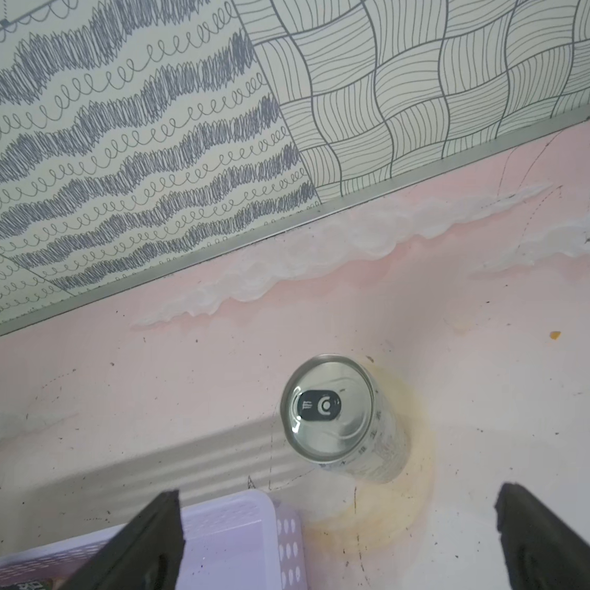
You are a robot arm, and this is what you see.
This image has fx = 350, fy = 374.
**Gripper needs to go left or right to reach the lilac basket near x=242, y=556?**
Left

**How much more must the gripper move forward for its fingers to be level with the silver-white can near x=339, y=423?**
77 mm

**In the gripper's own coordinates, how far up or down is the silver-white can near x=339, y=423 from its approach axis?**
Down by 46 mm

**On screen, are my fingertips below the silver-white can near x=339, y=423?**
Yes

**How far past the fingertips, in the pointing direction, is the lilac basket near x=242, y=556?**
117 mm

